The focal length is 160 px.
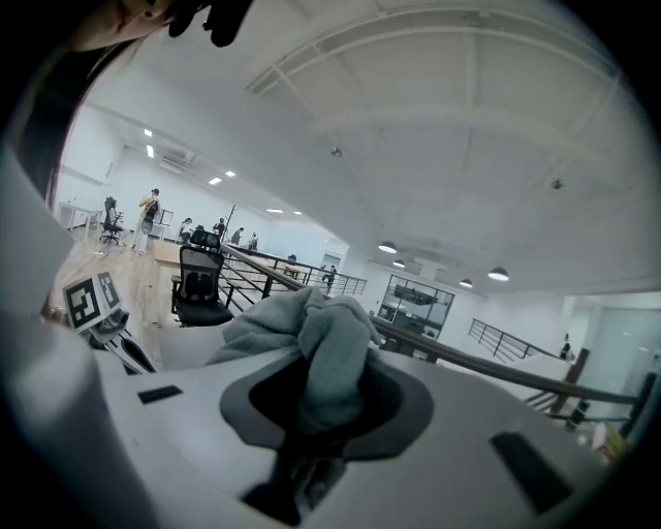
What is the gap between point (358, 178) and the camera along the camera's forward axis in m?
3.351

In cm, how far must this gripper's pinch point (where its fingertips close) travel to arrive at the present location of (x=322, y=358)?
2.2

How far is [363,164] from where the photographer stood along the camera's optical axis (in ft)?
9.597

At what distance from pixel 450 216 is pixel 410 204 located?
43.62 inches

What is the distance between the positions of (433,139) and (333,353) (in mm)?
3263

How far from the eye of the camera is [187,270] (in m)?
1.328

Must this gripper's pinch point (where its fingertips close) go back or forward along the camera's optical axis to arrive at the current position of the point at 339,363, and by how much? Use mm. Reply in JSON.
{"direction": "back", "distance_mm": 24}

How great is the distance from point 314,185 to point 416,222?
3.088 m

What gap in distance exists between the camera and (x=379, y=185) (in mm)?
3371

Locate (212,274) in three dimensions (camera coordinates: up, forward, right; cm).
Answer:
(-7.5, 157.2, -140.4)

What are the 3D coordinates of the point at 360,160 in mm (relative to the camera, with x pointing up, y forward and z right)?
(2221, 2839, 598)

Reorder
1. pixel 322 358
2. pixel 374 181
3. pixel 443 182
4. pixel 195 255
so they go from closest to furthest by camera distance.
pixel 322 358, pixel 195 255, pixel 443 182, pixel 374 181

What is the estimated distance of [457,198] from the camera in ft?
9.070

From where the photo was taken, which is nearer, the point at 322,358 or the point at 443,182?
the point at 322,358

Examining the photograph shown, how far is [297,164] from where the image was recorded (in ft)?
8.643

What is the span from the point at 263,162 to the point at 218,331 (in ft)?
8.958

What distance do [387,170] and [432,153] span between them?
3.193 feet

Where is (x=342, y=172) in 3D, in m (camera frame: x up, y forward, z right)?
(2.184, 3.230, 0.235)

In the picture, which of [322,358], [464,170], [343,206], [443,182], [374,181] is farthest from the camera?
[343,206]

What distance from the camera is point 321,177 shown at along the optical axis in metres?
3.081

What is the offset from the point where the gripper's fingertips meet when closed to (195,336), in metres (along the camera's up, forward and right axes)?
(-0.255, 0.432, -0.607)

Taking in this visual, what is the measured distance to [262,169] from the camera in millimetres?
2333

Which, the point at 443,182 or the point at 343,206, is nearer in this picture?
the point at 443,182

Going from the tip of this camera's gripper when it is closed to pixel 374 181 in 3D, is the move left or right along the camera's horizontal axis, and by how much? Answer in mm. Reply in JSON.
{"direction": "right", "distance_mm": 991}

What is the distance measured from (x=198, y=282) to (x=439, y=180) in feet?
14.147

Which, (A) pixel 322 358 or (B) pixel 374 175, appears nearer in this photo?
(A) pixel 322 358

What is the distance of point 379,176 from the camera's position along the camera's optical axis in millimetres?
3101
